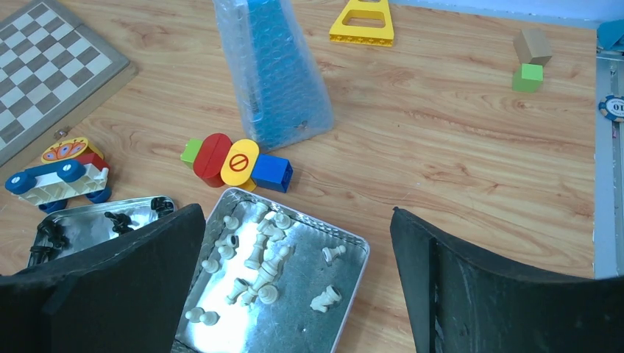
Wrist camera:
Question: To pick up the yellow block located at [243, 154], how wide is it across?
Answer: I'd say 0.037m.

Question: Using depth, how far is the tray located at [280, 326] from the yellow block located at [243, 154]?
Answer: I get 0.200m.

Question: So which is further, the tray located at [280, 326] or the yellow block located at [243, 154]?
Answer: The farther one is the yellow block.

